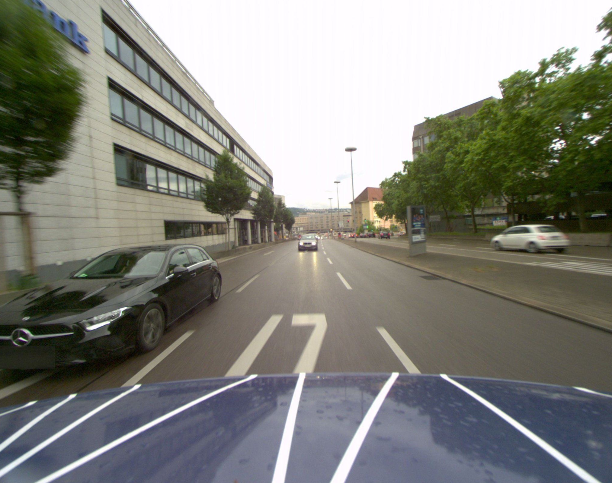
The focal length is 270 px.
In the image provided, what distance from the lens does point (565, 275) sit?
24.8 ft

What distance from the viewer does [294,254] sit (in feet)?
69.1

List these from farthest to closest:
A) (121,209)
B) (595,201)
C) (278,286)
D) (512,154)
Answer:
(595,201)
(512,154)
(121,209)
(278,286)

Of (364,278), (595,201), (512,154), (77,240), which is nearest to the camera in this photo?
(364,278)

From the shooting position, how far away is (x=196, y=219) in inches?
979

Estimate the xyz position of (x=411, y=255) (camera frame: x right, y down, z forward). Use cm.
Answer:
(532, 71, 1400)

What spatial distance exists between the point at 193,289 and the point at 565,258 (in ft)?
51.7

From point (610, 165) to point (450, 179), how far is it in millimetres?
15322

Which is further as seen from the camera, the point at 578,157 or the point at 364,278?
the point at 578,157

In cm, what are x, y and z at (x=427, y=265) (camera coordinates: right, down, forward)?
(504, 102, 1159)

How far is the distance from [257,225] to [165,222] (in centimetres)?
3438

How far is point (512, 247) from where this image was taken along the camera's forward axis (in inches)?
603

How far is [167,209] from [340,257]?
43.3 ft

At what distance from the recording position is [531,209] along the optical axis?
35.6 m

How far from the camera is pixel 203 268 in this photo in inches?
240

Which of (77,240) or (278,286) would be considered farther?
(77,240)

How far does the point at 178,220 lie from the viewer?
2168cm

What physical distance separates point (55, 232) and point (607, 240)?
29516mm

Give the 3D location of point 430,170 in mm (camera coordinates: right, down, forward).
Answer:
(16847, -9691, 37367)

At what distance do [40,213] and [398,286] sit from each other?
1402 cm

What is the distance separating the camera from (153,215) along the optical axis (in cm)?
1854

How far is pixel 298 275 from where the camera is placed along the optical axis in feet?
35.5
